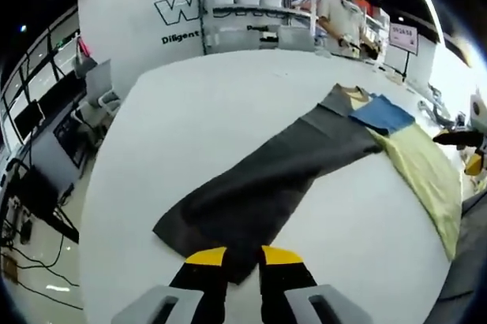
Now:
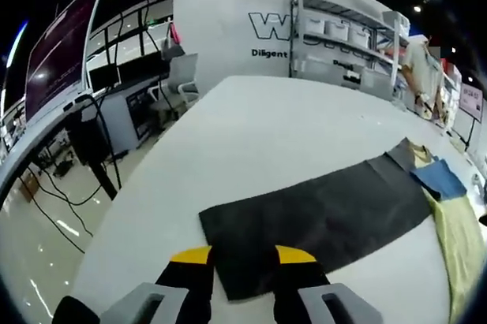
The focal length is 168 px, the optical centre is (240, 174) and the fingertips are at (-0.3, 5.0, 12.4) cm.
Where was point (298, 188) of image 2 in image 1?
[238, 169]
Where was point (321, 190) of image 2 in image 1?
[260, 162]
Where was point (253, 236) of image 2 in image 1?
[211, 231]
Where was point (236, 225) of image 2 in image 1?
[192, 226]
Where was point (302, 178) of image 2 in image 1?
[240, 158]
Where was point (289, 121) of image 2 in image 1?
[213, 101]
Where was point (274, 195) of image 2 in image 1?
[215, 181]
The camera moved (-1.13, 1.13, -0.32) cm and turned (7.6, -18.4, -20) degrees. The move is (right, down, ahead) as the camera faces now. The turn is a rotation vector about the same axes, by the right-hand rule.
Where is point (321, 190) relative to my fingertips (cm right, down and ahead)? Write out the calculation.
Match in image 1: (260, 162)
Lens distortion: too large to triangulate
Estimated depth ≈ 17.3 cm
Right of the camera ≈ 9.1 cm
Down from the camera ≈ 1.8 cm
Offset = (right, down, depth) - fingertips = (9.1, 1.8, 17.3) - (-0.3, 5.0, 12.4) = (9.4, -3.2, 4.9) cm
If I closed now, would that point be between the fingertips? no
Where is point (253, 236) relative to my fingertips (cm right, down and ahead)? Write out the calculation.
Match in image 1: (211, 231)
Lens distortion: small
Corrected for the turn = (211, 231) rotated by (-7.6, 18.4, 20) degrees = (242, 251)
Parallax in y = 251 - 236 = 15 px
Pixels from centre = 251 - 174 = 77 px
Depth = (focal length * move down - pixels from centre * move ahead) / parallax = (168 * 1.13 - 77 * (-0.32)) / 15 = (189.84 - (-24.64)) / 15 = 214.48 / 15 = 14.3 cm
Right of the camera ≈ 1.2 cm
Down from the camera ≈ 5.5 cm
Offset = (right, down, depth) - fingertips = (1.2, 5.5, 14.3) - (-0.3, 5.0, 12.4) = (1.5, 0.5, 1.9) cm
If I closed now, would that point be between the fingertips? no
